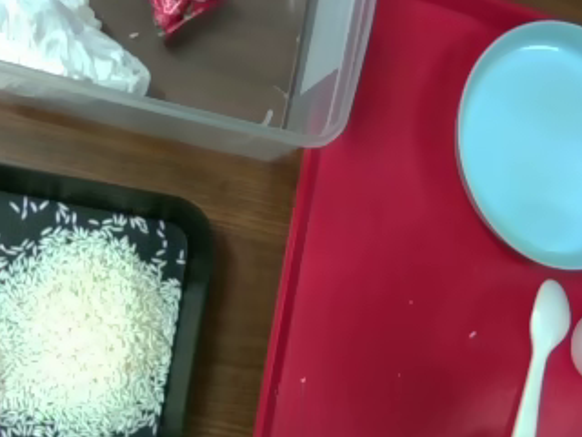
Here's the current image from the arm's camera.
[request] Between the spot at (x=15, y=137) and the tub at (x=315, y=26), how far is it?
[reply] 19.7 centimetres
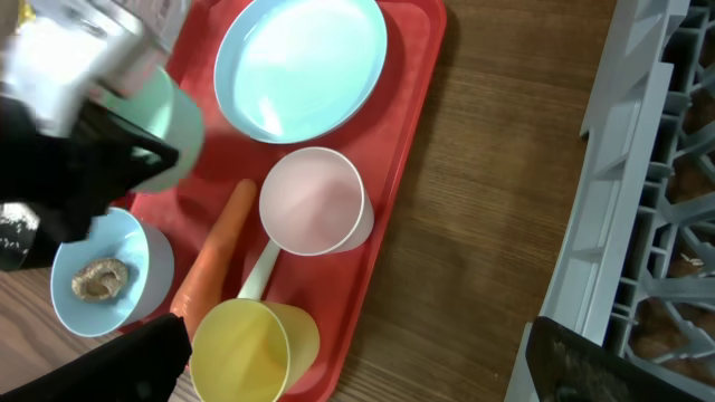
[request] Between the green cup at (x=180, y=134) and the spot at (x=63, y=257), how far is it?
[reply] 18.3 centimetres
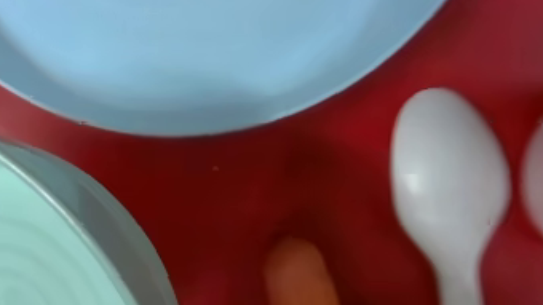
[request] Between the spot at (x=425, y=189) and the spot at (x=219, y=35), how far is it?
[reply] 8.0 centimetres
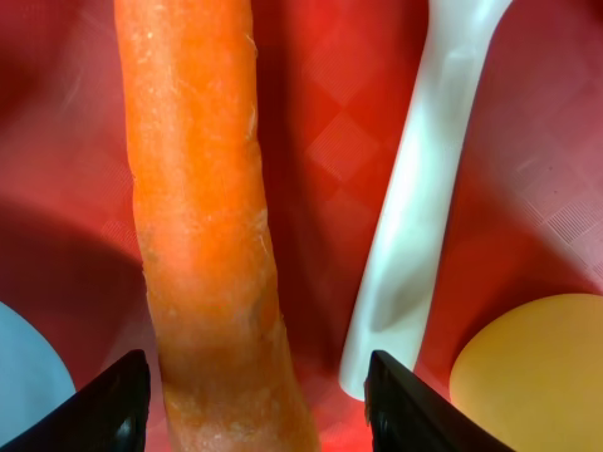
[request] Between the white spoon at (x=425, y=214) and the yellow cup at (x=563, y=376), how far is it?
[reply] 4.9 centimetres
